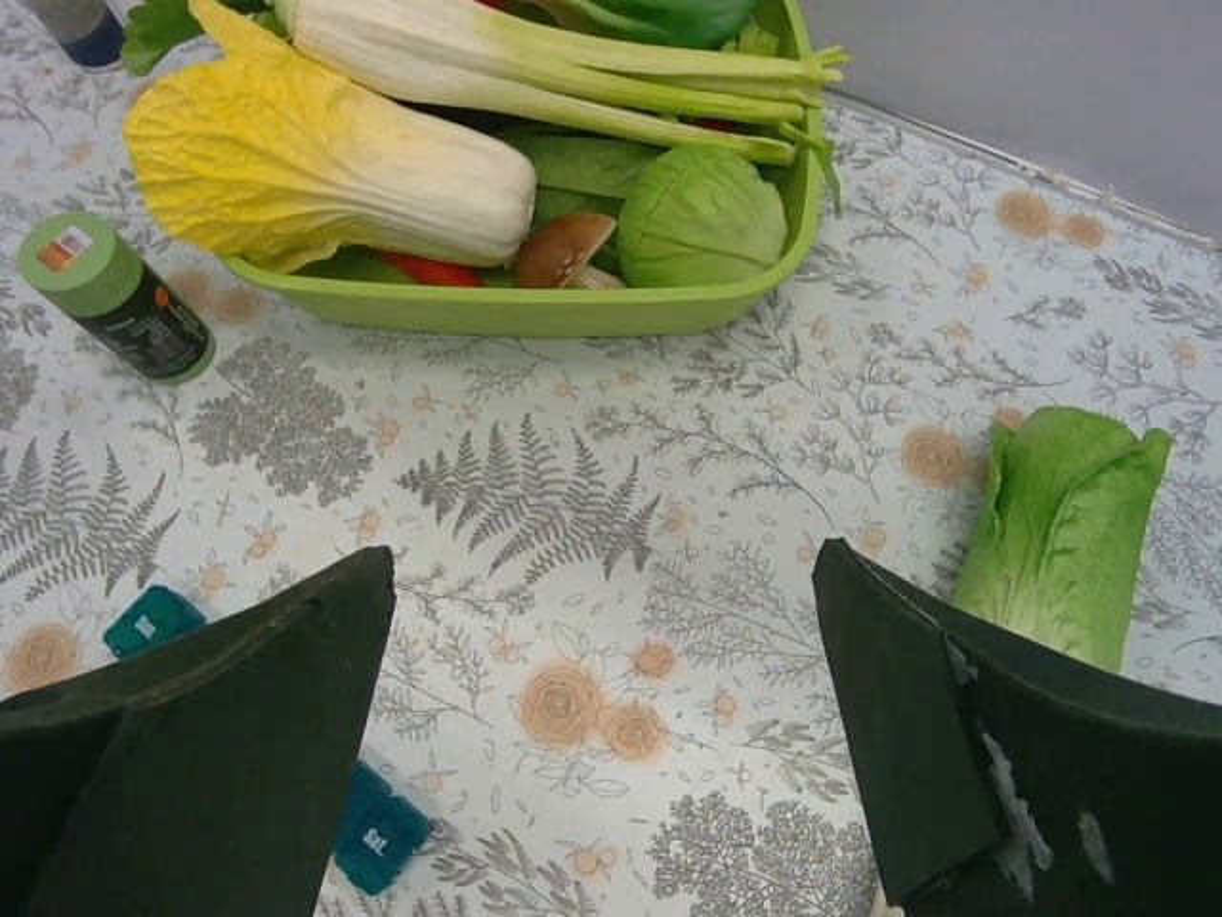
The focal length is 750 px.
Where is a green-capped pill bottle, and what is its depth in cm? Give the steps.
Position in the image: (73, 258)
Opposite edges: (88, 329), (149, 268)
Size in pixels = sqrt((149 - 88)**2 + (329 - 268)**2) = 86 px
True size ~ 4.6 cm
Distance from the camera = focal length * true size / size in pixels = 750 * 4.6 / 86 = 40.1 cm
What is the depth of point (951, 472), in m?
0.449
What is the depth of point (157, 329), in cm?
42.8
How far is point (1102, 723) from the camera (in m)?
0.064
